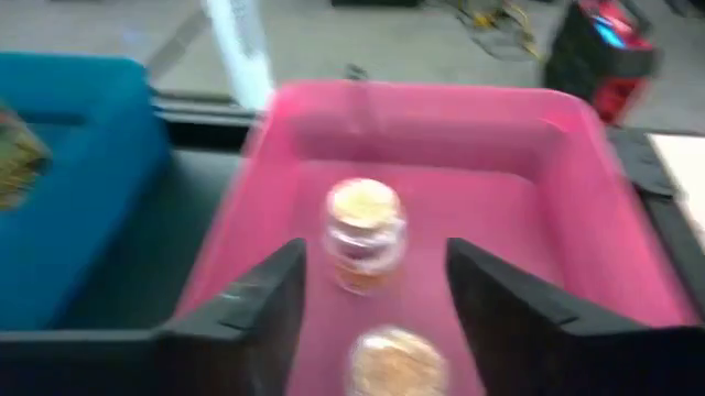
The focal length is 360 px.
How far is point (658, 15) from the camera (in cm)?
210.6
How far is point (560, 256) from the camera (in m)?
0.210
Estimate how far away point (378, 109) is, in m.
0.228
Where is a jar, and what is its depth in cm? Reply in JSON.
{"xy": [366, 227], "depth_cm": 16.6}
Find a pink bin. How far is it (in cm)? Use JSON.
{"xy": [496, 163], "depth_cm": 25.2}
